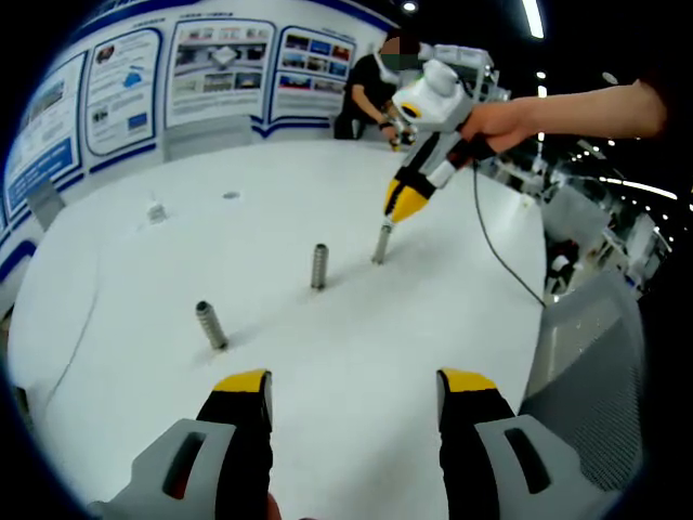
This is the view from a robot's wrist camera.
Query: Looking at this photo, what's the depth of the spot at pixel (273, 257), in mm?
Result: Approximately 300 mm.
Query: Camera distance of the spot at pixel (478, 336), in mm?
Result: Approximately 243 mm.
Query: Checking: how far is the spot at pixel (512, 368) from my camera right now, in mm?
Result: Approximately 205 mm.
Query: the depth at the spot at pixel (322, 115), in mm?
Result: Approximately 2190 mm.
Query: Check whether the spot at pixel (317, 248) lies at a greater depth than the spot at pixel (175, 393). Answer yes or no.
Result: Yes.
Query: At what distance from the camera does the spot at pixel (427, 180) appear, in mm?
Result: Approximately 238 mm.
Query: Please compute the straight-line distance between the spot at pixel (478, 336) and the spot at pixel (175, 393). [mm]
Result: Approximately 329 mm.
